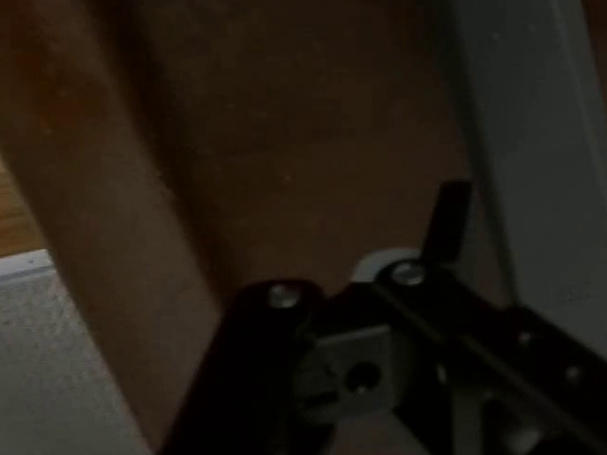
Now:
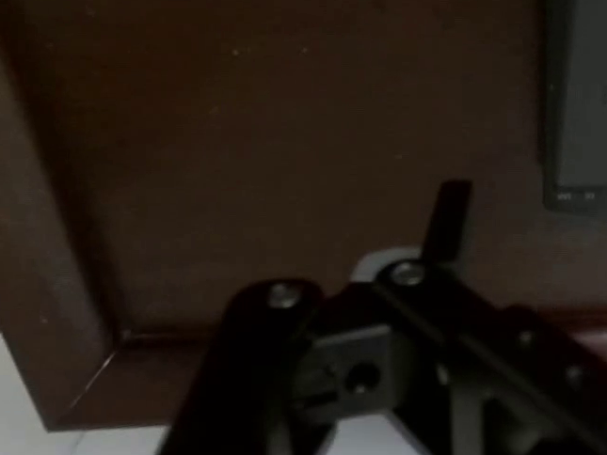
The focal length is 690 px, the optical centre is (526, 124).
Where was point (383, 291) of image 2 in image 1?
on the gripper
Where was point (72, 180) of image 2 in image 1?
hidden
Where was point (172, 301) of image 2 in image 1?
out of view
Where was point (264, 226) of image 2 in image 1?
hidden
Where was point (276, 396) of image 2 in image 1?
on the gripper
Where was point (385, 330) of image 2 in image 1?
on the gripper
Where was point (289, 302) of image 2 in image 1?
on the gripper
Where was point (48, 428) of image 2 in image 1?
out of view
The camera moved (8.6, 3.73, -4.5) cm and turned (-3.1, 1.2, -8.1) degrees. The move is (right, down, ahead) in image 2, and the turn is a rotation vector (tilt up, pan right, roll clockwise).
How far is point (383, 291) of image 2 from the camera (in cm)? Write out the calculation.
Same point in image 1: it moves with the camera, so can't triangulate
Estimated depth: about 11.1 cm
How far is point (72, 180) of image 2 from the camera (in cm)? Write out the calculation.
Same point in image 1: hidden, so can't triangulate
Estimated depth: about 30.4 cm
